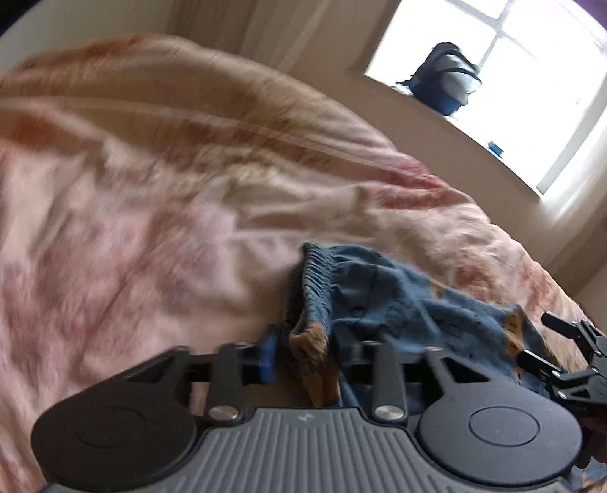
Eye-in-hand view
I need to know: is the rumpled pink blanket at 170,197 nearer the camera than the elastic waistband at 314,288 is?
no

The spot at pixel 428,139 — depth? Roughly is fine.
approx. 55 inches

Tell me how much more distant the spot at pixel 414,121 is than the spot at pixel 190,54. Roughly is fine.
approx. 43 inches

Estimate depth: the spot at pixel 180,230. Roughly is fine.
approx. 7 inches

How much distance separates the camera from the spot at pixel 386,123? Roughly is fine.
approx. 56 inches

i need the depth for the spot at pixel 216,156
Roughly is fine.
approx. 10 inches

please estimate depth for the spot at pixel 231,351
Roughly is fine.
approx. 3 inches

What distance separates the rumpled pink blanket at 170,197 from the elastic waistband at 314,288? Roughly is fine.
approx. 6 inches

